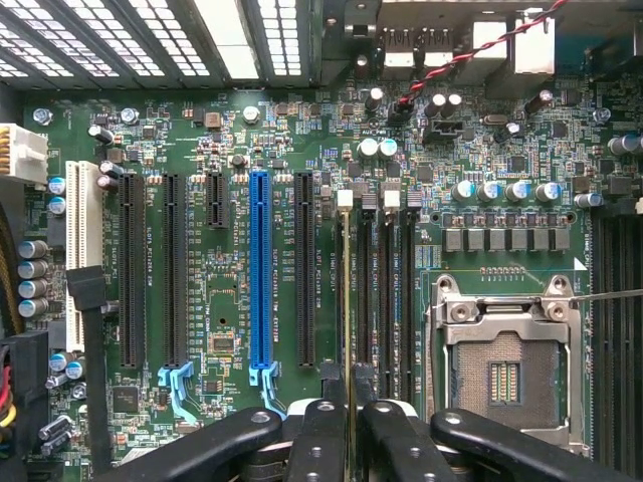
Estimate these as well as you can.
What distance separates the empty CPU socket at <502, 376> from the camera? Roughly 190 mm
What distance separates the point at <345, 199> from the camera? Roughly 171 mm
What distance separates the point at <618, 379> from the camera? Roughly 190 mm
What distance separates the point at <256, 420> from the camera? Roughly 98 mm
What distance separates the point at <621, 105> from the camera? Roughly 193 mm
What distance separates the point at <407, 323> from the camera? Roughly 189 mm
